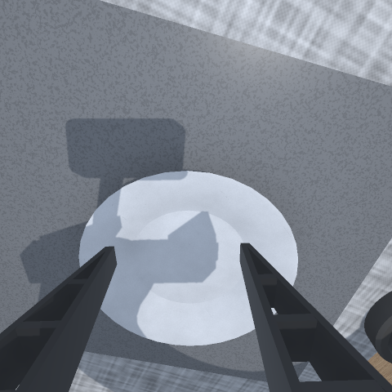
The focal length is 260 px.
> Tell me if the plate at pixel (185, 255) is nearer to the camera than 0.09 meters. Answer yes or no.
No.
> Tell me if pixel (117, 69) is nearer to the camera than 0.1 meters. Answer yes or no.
No.
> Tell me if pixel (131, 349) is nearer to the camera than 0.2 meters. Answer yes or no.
No.
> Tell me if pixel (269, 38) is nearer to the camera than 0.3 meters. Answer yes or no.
Yes.
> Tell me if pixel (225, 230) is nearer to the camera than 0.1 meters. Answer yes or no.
No.
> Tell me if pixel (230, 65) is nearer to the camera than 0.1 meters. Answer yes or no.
No.
